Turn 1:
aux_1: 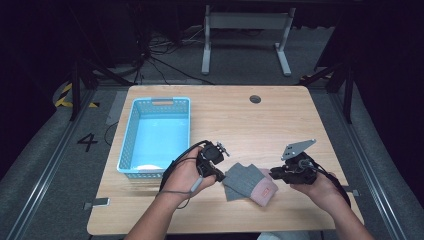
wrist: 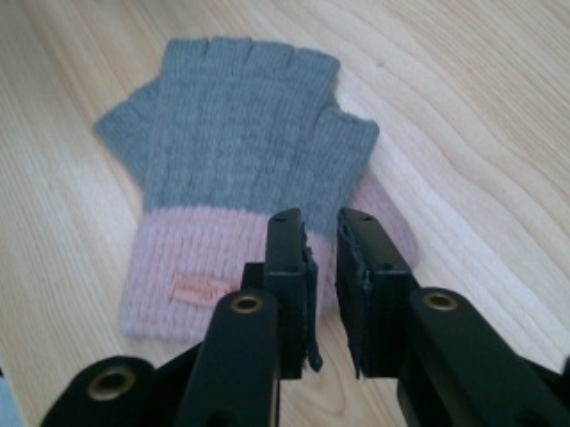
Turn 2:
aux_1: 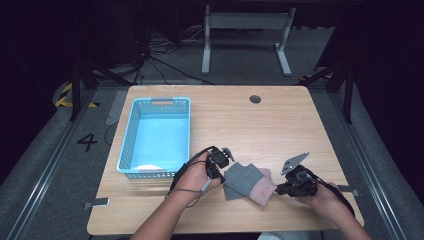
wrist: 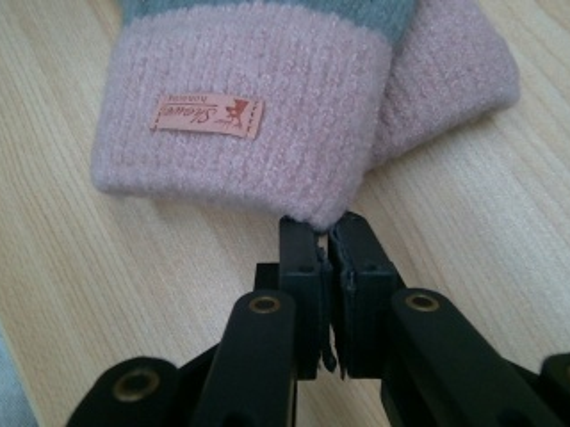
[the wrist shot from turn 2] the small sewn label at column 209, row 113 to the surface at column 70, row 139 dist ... 0.06 m.
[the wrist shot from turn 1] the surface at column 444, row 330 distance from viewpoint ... 0.06 m.
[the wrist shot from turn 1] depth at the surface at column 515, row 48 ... 0.21 m.
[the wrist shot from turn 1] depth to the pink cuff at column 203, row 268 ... 0.16 m.
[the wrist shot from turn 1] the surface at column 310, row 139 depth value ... 0.19 m.
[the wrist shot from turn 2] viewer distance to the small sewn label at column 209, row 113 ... 0.11 m.
